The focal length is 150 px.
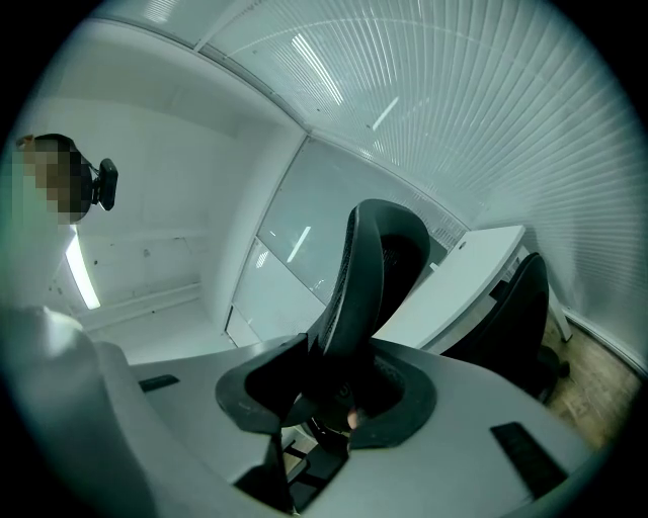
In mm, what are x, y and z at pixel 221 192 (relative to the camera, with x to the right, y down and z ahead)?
(-1678, -1056, 2077)

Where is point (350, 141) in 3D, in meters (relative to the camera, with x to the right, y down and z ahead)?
(0.188, -0.866, 0.961)

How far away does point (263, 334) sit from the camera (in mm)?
1980

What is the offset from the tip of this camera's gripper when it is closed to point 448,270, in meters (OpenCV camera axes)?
(0.772, 0.025, 0.696)

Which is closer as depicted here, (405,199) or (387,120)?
(387,120)

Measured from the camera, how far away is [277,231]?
164.2cm

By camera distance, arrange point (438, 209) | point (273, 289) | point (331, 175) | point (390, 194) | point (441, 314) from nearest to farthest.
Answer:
point (441, 314) → point (438, 209) → point (390, 194) → point (331, 175) → point (273, 289)

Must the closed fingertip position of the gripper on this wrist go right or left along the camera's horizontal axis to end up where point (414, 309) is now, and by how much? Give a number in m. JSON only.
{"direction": "right", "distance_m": 0.583}

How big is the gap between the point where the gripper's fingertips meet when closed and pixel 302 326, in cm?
169.8

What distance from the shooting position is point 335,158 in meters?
1.26

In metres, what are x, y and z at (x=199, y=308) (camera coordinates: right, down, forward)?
(-2.821, 1.127, 2.784)

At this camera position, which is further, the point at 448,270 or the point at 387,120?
the point at 448,270

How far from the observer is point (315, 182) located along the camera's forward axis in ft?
4.52

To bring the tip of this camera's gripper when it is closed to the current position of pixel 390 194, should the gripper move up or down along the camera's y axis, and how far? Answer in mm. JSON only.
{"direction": "up", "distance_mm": 547}

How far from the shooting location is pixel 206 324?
102.44 inches

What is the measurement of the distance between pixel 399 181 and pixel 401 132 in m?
0.58

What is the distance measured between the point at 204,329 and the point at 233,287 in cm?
151.2

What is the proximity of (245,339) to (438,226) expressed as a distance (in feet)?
9.86

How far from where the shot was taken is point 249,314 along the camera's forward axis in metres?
2.08

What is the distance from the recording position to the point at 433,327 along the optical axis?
1.842 ft

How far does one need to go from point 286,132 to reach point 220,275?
238.9 cm

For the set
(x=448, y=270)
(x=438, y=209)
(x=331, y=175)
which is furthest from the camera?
(x=331, y=175)

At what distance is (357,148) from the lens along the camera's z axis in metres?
1.01

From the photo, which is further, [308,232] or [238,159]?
[238,159]

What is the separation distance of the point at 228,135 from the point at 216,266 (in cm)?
220.0

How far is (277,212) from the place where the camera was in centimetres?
162.0

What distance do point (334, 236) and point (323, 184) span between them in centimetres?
50.1
